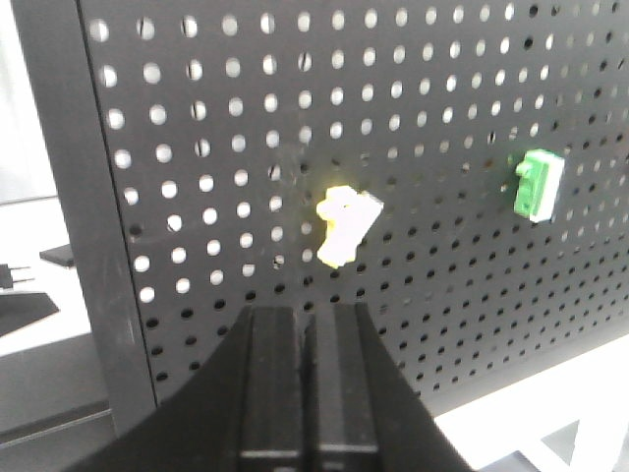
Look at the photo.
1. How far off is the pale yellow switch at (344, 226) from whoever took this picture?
22.8 cm
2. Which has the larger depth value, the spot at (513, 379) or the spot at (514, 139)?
The spot at (513, 379)
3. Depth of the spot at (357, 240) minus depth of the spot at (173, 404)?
15.6 cm
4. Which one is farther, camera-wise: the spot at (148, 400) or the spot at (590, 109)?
The spot at (590, 109)
